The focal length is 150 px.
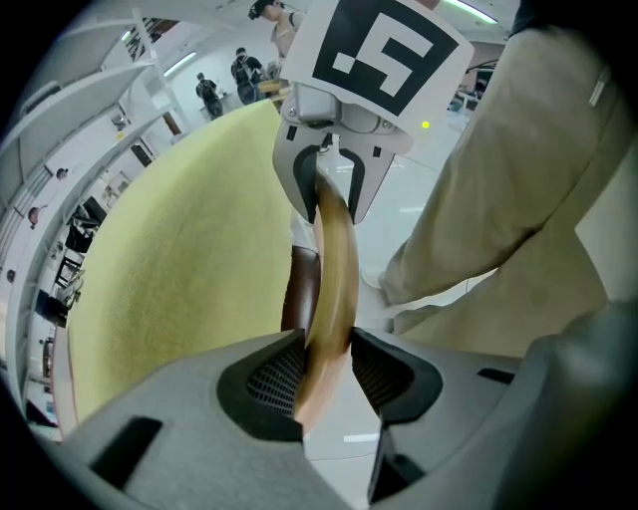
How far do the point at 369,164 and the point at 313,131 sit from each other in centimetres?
5.3

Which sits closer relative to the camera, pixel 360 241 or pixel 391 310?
pixel 391 310

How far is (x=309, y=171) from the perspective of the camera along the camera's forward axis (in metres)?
0.147

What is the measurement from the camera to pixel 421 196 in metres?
1.060

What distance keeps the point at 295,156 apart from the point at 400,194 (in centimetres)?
122.6

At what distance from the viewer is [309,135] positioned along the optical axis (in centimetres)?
10.0

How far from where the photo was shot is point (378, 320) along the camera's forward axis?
73.3 centimetres

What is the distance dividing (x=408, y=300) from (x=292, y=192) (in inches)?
23.26

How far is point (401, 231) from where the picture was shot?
37.13 inches

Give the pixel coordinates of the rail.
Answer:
[334,260]

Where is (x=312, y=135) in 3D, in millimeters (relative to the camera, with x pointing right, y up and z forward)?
(-9, 94, 100)

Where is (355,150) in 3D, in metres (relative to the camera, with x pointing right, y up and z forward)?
(0.025, 0.083, 0.104)

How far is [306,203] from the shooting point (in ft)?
0.524

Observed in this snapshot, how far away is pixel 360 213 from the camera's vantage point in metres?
0.162

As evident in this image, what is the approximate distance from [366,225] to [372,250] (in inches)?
7.52

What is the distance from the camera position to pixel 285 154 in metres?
0.113
